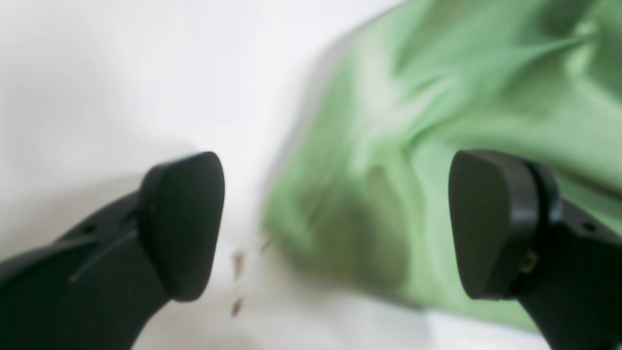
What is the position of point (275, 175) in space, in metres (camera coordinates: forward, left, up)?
(0.146, 0.014, 0.000)

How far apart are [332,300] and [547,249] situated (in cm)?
8.8

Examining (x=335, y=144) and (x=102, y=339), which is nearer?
(x=102, y=339)

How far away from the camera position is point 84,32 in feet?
0.544

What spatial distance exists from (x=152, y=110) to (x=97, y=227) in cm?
9.2

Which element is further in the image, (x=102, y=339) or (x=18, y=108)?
(x=18, y=108)

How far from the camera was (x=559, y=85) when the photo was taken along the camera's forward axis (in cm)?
13.3

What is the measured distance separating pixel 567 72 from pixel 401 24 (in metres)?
0.072

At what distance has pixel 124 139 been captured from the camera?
15.3cm

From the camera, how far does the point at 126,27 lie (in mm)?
165

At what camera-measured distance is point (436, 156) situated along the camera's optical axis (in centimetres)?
13.1

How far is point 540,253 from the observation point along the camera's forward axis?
0.224 feet

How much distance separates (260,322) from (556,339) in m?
0.103

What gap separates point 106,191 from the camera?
0.487 ft

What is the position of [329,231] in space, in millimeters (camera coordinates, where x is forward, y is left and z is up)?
(140, -8, -23)

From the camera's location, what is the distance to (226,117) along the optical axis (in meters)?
0.152

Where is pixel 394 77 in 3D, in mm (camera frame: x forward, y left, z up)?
(146, -35, 41)

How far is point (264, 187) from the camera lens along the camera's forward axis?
5.71 inches

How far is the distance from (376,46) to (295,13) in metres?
0.039

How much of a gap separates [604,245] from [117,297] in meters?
0.091
